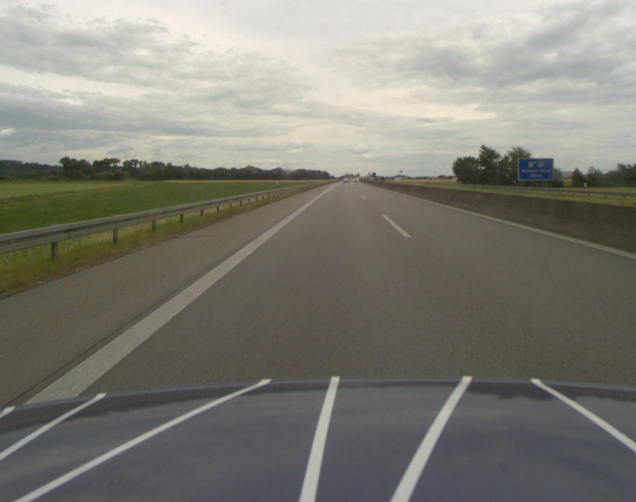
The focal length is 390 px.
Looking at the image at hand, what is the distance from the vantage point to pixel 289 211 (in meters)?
19.0

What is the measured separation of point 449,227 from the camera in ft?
39.7

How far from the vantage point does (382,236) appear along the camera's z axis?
10.9m

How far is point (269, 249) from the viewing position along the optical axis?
943cm

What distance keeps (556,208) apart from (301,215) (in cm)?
1000

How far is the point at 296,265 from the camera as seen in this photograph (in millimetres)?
7720

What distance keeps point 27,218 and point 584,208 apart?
40.0 m

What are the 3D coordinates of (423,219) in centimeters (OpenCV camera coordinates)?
(394, -117, 1430)

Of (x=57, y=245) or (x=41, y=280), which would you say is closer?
(x=41, y=280)

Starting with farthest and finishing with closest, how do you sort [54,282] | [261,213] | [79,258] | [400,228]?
[261,213]
[400,228]
[79,258]
[54,282]

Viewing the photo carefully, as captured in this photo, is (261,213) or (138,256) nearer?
(138,256)

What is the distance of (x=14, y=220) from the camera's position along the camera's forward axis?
3198cm

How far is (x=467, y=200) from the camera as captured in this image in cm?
1757

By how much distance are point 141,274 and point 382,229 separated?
7.09 m

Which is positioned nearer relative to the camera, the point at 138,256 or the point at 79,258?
the point at 79,258

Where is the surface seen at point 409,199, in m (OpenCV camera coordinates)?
(6.15, -3.45, 25.62)

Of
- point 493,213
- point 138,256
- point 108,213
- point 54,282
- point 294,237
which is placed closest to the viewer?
point 54,282

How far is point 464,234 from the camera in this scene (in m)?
10.6

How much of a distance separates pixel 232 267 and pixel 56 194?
7280 centimetres

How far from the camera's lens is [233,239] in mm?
11059

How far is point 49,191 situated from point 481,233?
73710 mm

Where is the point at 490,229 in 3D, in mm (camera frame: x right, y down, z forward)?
(5117, -625, 11333)

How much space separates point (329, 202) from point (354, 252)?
1712cm
